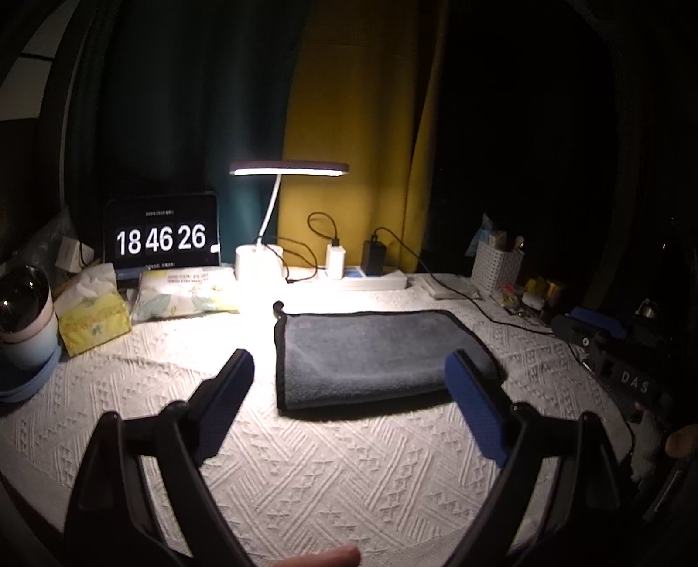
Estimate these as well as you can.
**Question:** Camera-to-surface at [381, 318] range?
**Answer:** Around 17.3 in

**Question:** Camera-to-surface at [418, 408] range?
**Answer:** Around 11.1 in

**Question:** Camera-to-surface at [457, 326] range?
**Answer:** Around 16.5 in

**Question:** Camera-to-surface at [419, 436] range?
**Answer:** Around 9.6 in

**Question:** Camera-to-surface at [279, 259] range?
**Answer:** Around 19.6 in

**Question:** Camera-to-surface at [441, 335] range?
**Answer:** Around 16.0 in

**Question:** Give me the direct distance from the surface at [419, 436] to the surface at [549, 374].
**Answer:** Around 10.7 in

